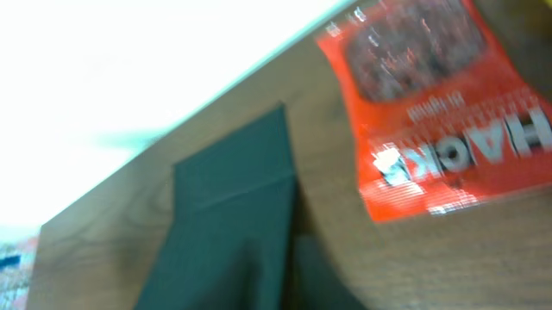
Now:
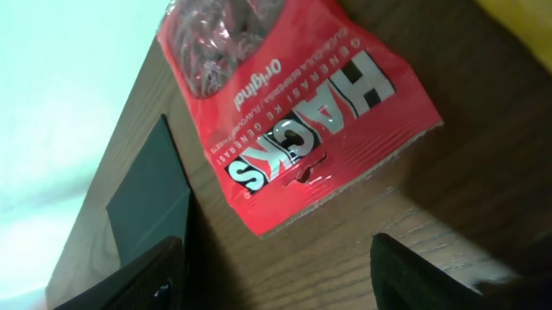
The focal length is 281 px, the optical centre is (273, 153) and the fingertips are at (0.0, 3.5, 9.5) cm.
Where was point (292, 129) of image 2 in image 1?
[455, 146]
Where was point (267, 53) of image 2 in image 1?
[451, 86]
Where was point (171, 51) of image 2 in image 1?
[345, 59]
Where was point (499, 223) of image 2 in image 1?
out of view
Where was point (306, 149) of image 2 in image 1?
[458, 165]
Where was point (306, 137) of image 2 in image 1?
[463, 155]
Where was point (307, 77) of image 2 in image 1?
[484, 112]
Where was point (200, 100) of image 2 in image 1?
[366, 102]
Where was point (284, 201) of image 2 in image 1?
[420, 198]
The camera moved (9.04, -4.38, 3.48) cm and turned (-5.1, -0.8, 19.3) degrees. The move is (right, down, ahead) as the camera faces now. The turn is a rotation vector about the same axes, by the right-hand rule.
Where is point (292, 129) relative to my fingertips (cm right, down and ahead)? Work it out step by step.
In image 1: (455, 146)
Lens distortion: small
Without the rotation = (455, 146) rotated by (5.1, 0.8, -19.3) degrees = (446, 59)
Disparity in x = 446 − 292 = 154 px
Pixels from centre = 446 − 273 = 173 px
Depth = (focal length × move right − pixels from centre × move ahead) ÷ disparity = (281 × 9.04 − 173 × 3.48) ÷ 154 = (2540.24 − 602.04) ÷ 154 = 1938.2 ÷ 154 = 12.6 cm
Right of the camera = (x − centre x) × depth ÷ focal length = (292 − 273) × 12.6 ÷ 281 = 0.9 cm
Down from the camera = (y − centre y) × depth ÷ focal length = (129 − 153) × 12.6 ÷ 281 = -1.1 cm
From the fingertips = (right, down, depth) − fingertips = (0.9, -1.1, 12.6) − (0.0, 3.5, 9.5) = (0.9, -4.6, 3.1) cm
Would the fingertips close on that exact spot? no
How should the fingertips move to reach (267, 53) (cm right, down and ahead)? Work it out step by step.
In image 1: (451, 86)
Lens distortion: small
Without the rotation = (451, 86) rotated by (5.1, 0.8, -19.3) degrees = (425, 0)
Disparity in x = 425 − 267 = 158 px
Pixels from centre = 425 − 273 = 152 px
Depth = (focal length × move right − pixels from centre × move ahead) ÷ disparity = (281 × 9.04 − 152 × 3.48) ÷ 158 = (2540.24 − 528.96) ÷ 158 = 2011.28 ÷ 158 = 12.7 cm
Right of the camera = (x − centre x) × depth ÷ focal length = (267 − 273) × 12.7 ÷ 281 = -0.3 cm
Down from the camera = (y − centre y) × depth ÷ focal length = (53 − 153) × 12.7 ÷ 281 = -4.5 cm
From the fingertips = (right, down, depth) − fingertips = (-0.3, -4.5, 12.7) − (0.0, 3.5, 9.5) = (-0.3, -8.0, 3.2) cm
Would the fingertips close on that exact spot? no
